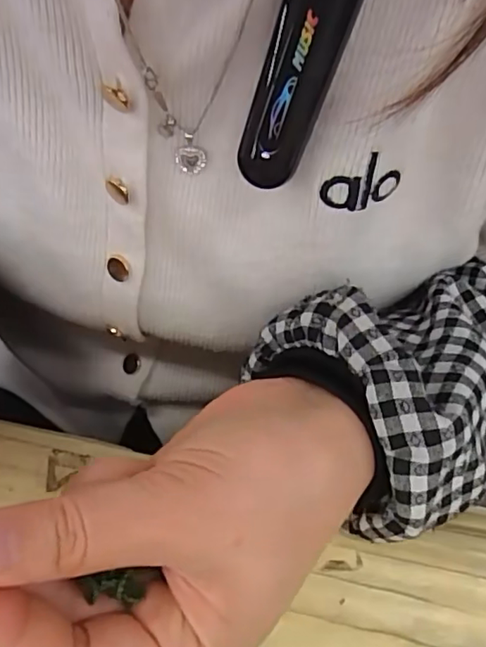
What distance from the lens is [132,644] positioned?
0.147 metres

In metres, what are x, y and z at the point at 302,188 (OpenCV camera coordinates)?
(0.020, -0.046, 0.191)

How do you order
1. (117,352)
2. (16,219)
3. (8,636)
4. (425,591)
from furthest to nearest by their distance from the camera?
(117,352), (16,219), (425,591), (8,636)

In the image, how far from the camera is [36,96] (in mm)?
200

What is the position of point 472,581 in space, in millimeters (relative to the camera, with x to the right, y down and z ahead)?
(79, 89, 196)

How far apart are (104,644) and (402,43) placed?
0.183m

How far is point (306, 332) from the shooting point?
19.9cm

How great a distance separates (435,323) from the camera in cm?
21.4

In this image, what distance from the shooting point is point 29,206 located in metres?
0.225

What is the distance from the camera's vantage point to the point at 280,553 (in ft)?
0.498

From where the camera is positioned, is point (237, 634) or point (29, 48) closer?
point (237, 634)

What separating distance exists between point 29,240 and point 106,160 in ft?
0.188

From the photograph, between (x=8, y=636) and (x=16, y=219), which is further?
(x=16, y=219)

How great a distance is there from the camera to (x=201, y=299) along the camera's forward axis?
0.778 ft

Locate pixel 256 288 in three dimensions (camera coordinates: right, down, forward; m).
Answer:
(0.005, -0.014, 0.224)

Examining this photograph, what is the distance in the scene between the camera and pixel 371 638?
0.627 ft

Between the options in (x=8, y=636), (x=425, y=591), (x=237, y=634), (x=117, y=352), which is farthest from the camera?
(x=117, y=352)

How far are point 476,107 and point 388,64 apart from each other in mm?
30

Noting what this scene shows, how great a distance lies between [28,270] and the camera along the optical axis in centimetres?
24.9

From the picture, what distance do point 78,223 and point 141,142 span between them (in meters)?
0.047

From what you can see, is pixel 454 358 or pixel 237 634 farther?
pixel 454 358

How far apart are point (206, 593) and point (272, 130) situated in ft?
0.444

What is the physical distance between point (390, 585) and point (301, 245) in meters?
0.124
